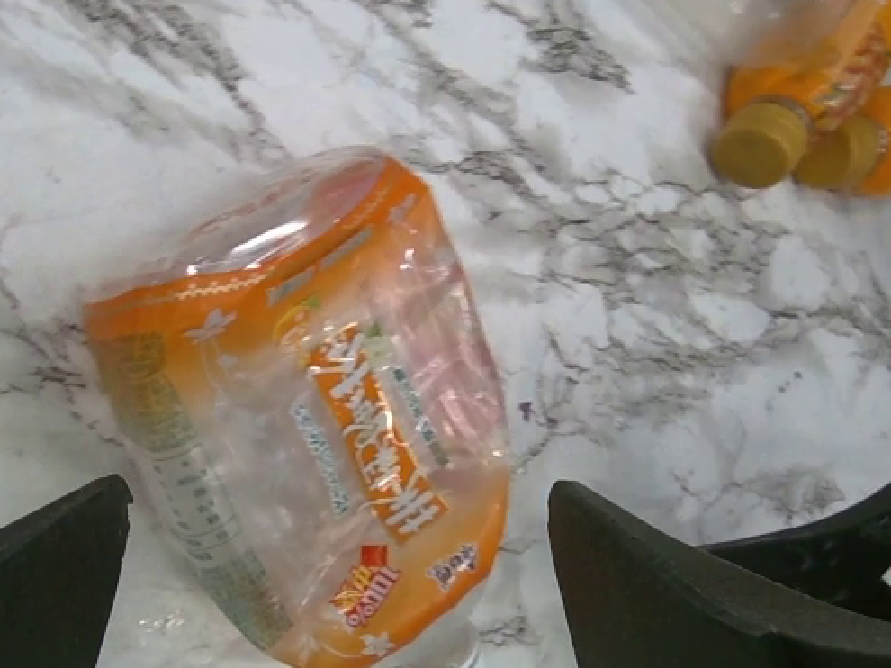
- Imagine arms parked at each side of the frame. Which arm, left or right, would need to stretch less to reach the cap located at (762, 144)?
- right
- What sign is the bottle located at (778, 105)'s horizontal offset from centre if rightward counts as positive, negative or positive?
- positive
